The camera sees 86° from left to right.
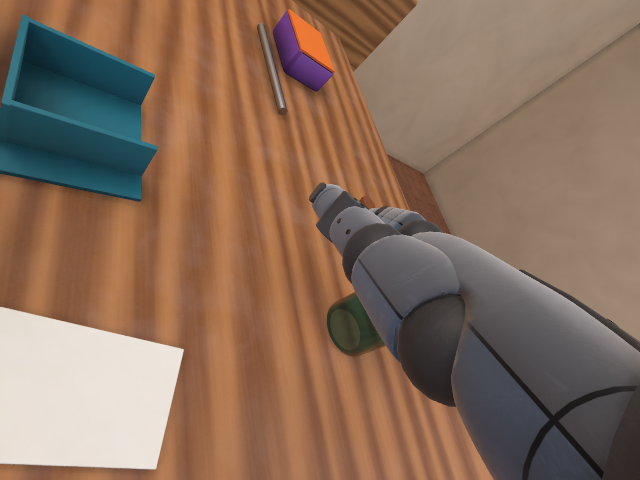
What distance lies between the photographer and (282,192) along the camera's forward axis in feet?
1.503

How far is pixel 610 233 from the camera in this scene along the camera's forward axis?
2327 mm

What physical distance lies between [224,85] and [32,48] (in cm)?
23.2

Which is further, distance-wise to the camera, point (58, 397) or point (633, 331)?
point (633, 331)

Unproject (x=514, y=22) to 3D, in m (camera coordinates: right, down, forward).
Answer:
(1.214, -1.358, 2.133)

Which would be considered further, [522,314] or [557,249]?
[557,249]

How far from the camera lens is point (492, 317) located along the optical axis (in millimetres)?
60

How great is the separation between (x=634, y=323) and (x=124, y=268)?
2.926 metres

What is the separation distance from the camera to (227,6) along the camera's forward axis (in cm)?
60.6

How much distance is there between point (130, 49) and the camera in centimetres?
39.4

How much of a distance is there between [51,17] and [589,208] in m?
3.022

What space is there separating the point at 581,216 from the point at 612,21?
1.318 metres

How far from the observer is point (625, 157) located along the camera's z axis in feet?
7.633

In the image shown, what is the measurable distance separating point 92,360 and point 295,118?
1.527ft

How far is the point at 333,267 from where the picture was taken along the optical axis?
45.5 cm

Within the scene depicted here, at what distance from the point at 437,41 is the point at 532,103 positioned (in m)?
1.221

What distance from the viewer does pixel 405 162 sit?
3204 millimetres

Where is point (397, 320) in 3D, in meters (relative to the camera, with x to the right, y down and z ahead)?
(0.017, 0.018, 0.076)

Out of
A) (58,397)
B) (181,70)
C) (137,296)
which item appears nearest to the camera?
(58,397)

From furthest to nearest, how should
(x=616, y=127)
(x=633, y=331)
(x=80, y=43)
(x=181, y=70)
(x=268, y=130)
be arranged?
1. (x=616, y=127)
2. (x=633, y=331)
3. (x=268, y=130)
4. (x=181, y=70)
5. (x=80, y=43)

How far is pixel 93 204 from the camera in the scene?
28.1 centimetres

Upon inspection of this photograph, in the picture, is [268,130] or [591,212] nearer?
[268,130]

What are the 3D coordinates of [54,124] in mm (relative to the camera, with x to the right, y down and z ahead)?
(-195, -85, 251)
